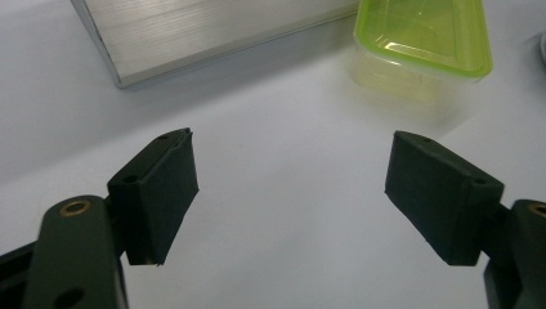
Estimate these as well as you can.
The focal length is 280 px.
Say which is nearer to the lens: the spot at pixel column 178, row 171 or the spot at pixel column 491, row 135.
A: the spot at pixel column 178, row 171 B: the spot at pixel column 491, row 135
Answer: A
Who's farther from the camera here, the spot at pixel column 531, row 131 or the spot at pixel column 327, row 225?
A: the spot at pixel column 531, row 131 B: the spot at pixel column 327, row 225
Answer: A
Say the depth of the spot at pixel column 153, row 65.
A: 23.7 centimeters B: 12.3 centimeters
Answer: A
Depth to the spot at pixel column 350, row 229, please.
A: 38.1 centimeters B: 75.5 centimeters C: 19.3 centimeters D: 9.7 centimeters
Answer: C
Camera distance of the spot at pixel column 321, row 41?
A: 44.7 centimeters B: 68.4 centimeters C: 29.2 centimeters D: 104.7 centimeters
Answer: C
